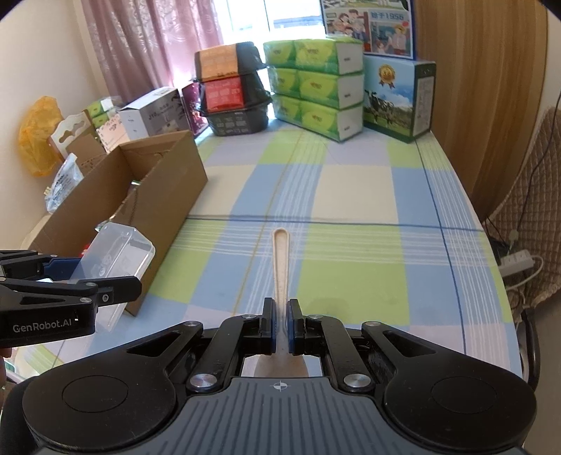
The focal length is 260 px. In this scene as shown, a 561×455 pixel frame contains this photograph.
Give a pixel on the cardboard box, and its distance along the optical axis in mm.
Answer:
[164,185], 402 mm

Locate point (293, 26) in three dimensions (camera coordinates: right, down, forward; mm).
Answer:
(91, -1383, 1257)

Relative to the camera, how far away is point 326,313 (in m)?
0.31

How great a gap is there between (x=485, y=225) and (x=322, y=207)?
2.441ft

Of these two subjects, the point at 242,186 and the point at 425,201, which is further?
the point at 242,186

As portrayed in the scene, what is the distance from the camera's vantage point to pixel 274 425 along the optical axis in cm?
4.3

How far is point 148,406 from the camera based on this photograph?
0.143 feet

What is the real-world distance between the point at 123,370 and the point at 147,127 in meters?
0.66

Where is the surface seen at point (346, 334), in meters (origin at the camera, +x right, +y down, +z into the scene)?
(0.023, 0.031, 0.083)

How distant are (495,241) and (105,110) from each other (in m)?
1.93

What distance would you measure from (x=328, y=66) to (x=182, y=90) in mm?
402

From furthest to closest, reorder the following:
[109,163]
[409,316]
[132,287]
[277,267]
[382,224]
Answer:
[109,163] → [382,224] → [409,316] → [132,287] → [277,267]

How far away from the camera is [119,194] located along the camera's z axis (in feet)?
1.74

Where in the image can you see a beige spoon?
(280, 258)

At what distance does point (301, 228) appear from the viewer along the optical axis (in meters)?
0.42

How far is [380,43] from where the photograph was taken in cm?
44.7

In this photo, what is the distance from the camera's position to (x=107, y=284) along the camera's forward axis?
0.14 metres

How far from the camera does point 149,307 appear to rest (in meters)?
0.35

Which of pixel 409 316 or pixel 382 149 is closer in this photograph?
pixel 409 316
